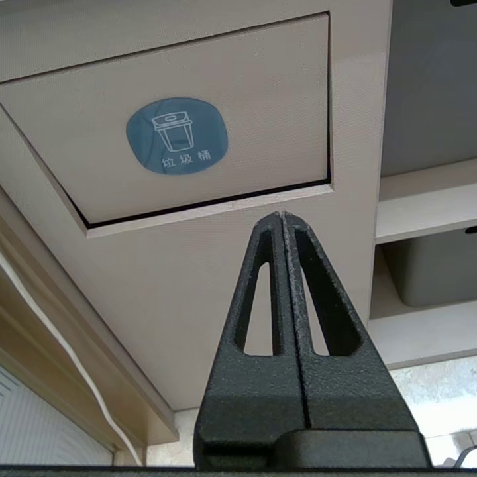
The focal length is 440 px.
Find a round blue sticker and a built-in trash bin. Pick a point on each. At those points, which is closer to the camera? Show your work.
Round blue sticker: pixel (177, 134), depth ~ 44.2 cm
Built-in trash bin: pixel (456, 265), depth ~ 85.1 cm
Comparison: 44.2 < 85.1
Closer to the camera: round blue sticker
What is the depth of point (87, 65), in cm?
37.1
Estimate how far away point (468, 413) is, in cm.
85.3
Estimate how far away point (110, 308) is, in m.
0.64
